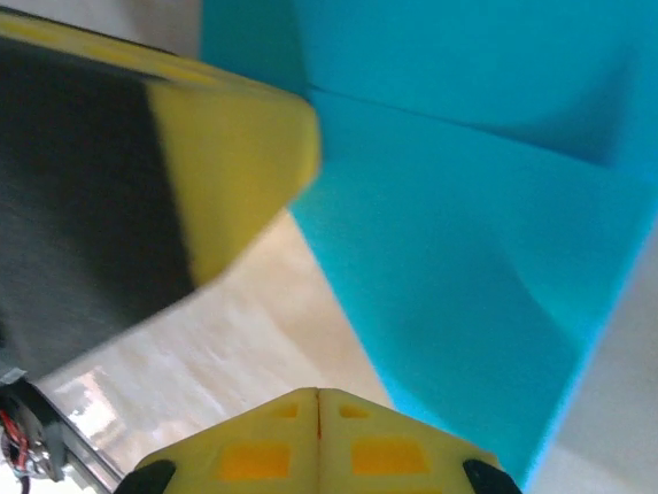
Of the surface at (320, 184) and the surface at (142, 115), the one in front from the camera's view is the surface at (142, 115).
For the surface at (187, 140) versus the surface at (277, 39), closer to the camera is the surface at (187, 140).
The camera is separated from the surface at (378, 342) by 4 inches.
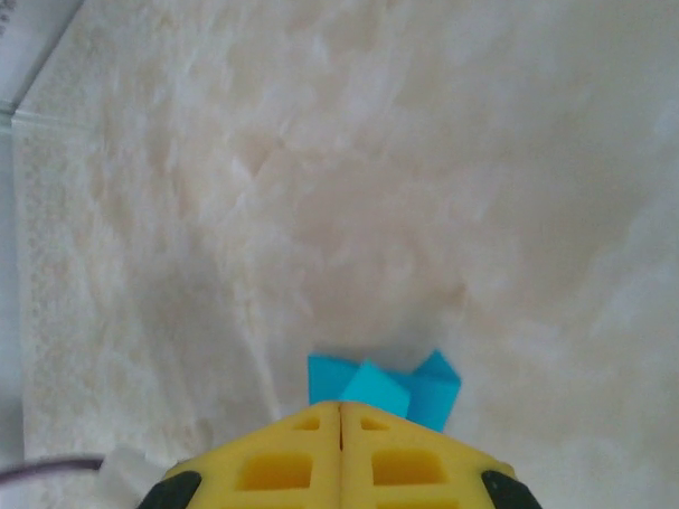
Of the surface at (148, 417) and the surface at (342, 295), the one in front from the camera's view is the surface at (342, 295).
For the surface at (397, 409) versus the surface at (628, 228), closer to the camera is the surface at (628, 228).
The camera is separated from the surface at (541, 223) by 6 inches.
